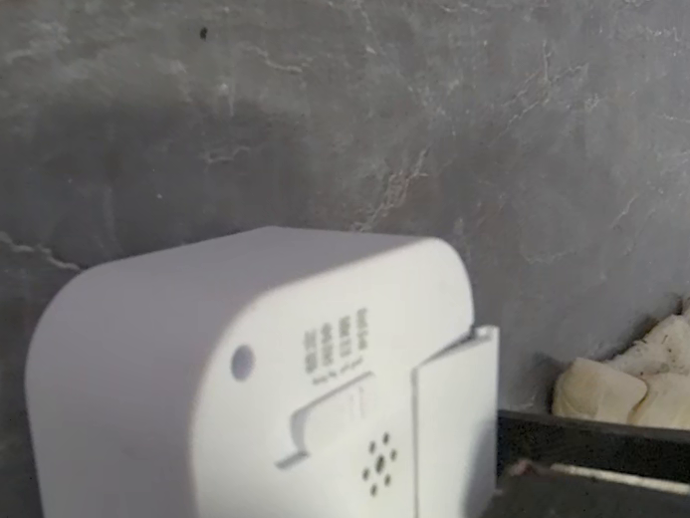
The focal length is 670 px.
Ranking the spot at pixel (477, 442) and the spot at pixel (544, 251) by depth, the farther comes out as the spot at pixel (544, 251).
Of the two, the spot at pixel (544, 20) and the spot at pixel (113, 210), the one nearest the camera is the spot at pixel (113, 210).
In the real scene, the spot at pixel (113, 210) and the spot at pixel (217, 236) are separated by 2.7 cm, point to point.
